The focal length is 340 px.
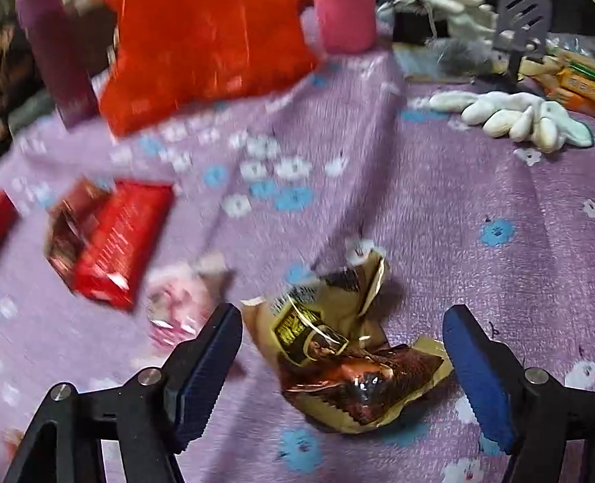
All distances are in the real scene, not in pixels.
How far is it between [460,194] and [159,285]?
0.681 ft

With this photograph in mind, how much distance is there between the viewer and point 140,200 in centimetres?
24.1

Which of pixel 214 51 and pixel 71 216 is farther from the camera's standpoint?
pixel 214 51

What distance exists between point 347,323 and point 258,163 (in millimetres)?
164

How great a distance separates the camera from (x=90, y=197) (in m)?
0.253

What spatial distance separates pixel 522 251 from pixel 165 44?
1.200 ft

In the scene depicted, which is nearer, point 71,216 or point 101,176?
point 71,216

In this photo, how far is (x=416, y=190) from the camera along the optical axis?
0.225 metres

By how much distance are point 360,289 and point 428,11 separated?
1.292 feet

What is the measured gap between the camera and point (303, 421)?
0.487 feet

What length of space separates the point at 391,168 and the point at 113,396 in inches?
8.85

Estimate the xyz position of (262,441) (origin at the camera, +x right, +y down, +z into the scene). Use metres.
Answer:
(-0.020, 0.098, 0.144)

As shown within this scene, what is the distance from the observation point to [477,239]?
0.192 m

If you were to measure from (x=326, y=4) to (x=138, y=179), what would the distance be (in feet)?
0.955

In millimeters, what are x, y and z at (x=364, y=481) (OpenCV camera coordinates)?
(27, 112, 125)

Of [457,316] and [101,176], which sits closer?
[457,316]

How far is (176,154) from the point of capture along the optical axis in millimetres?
294

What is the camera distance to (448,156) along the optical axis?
23.9cm

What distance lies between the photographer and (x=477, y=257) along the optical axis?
185 mm

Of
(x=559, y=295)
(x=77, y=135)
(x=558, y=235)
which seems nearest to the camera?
(x=559, y=295)

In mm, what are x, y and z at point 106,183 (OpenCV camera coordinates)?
(-183, -51, 281)

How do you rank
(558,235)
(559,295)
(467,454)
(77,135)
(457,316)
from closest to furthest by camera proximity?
(457,316) → (467,454) → (559,295) → (558,235) → (77,135)

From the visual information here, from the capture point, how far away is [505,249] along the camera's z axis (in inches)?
7.19
